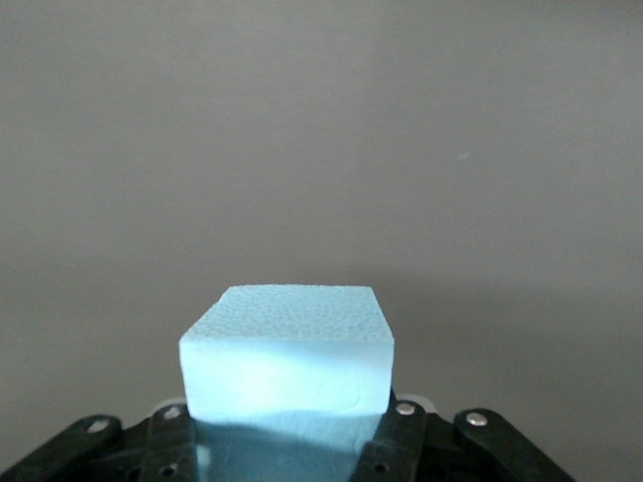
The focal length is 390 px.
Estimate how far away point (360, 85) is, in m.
0.47
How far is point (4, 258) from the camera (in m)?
0.54
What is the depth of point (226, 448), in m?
0.12
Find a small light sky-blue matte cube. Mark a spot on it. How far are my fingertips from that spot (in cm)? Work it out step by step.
Where the fingertips would meet: at (300, 392), depth: about 16.4 cm
Small light sky-blue matte cube: at (277, 348), depth: about 11.7 cm
Ahead = object depth - fingertip depth = 11.7 - 16.4 = -4.7 cm
Right of the fingertips: about -0.4 cm
Down from the fingertips: about -3.1 cm
Straight-line distance = sqrt(ahead^2 + right^2 + down^2) = sqrt((-4.7)^2 + (-0.4)^2 + (-3.1)^2) = 5.6 cm
